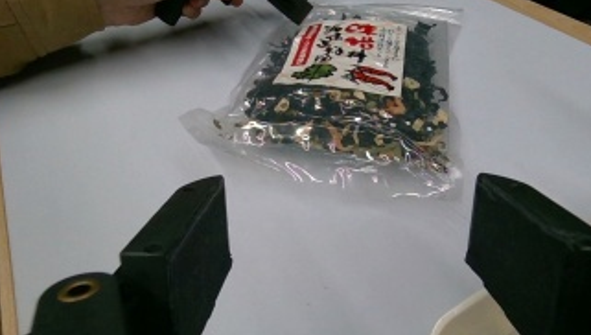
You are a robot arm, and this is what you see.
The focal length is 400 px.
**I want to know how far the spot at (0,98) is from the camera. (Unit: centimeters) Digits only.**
37.8

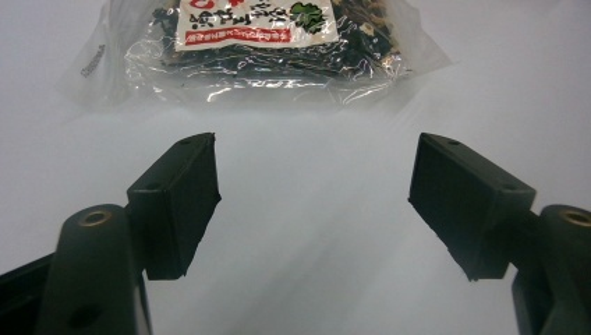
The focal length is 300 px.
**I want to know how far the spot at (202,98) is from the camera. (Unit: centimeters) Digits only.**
21.2

